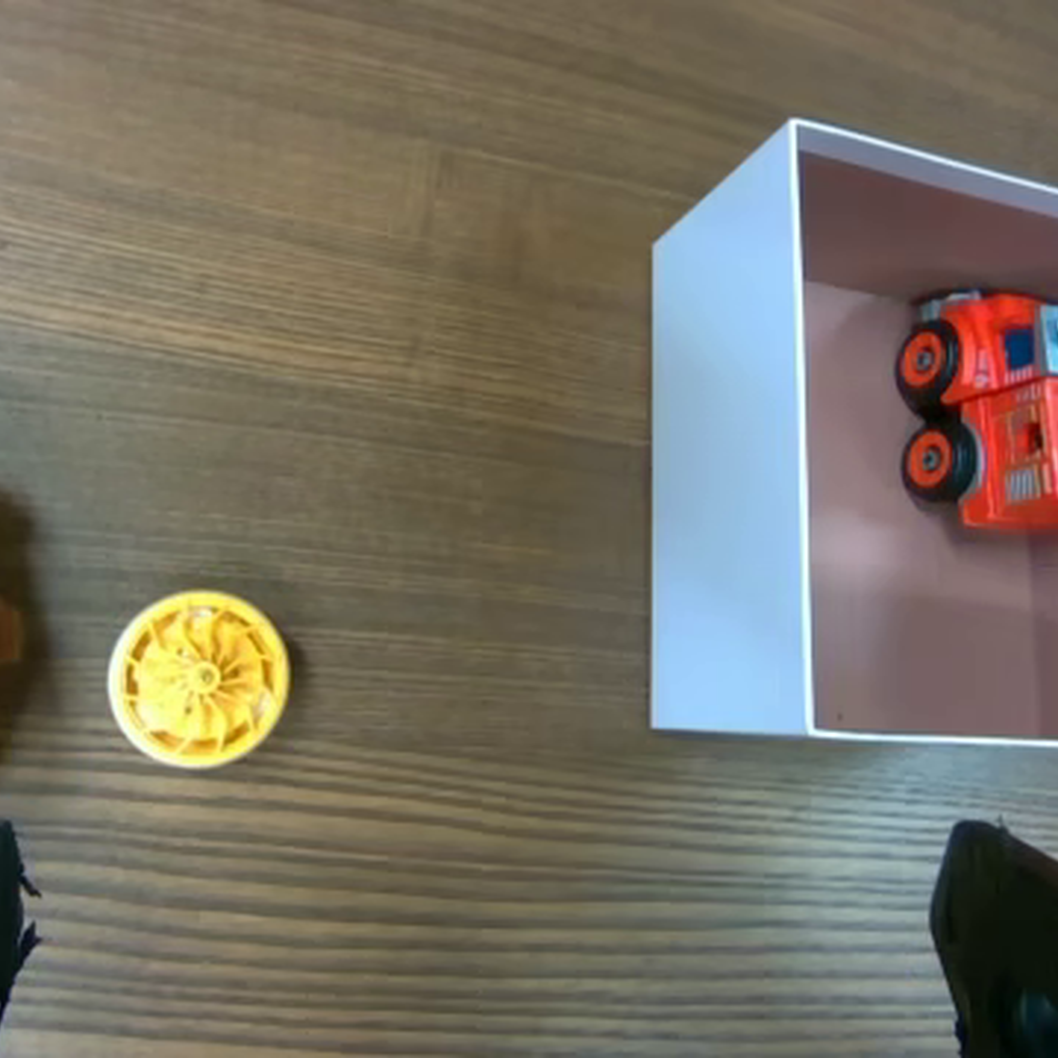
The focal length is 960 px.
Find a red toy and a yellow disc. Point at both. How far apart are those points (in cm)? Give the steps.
Red toy: at (1015, 362), depth ≈ 35.6 cm
Yellow disc: at (198, 659), depth ≈ 27.5 cm
Difference across the image ≈ 29.9 cm
Depth difference = 35.6 − 27.5 = 8.1 cm
Total distance = √(difference across the image² + depth difference²) = √(29.9² + 8.1²) = 31.0 cm
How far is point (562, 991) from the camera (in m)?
0.320
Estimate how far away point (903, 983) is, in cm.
36.2
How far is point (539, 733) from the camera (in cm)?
33.2
